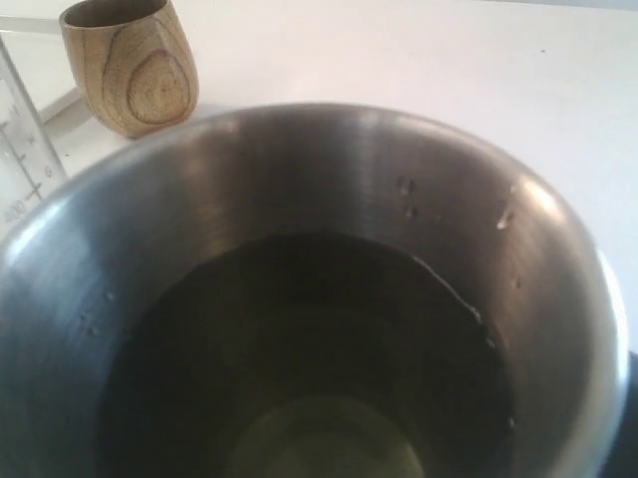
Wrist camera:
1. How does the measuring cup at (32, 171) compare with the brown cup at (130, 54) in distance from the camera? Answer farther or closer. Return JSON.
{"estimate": "closer"}
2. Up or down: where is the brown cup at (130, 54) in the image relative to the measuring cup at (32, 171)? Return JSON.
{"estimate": "up"}
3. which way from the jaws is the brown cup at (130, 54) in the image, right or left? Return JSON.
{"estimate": "left"}
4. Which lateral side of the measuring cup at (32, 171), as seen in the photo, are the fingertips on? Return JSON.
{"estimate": "right"}
